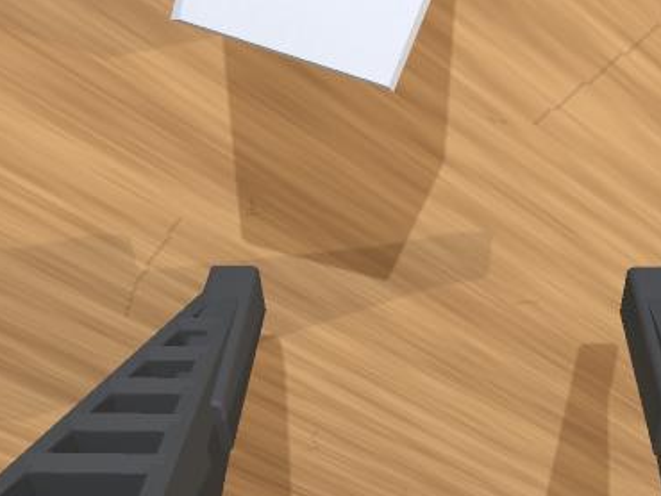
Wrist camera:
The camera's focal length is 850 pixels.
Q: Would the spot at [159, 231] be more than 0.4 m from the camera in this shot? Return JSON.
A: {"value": false}
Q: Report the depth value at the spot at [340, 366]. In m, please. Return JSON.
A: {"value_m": 0.195}
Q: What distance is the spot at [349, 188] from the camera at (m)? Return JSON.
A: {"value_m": 0.162}
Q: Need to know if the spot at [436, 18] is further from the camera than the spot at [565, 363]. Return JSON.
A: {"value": false}
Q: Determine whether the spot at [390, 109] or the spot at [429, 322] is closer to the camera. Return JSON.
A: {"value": "spot at [390, 109]"}
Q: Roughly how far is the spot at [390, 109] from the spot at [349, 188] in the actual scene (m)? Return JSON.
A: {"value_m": 0.019}
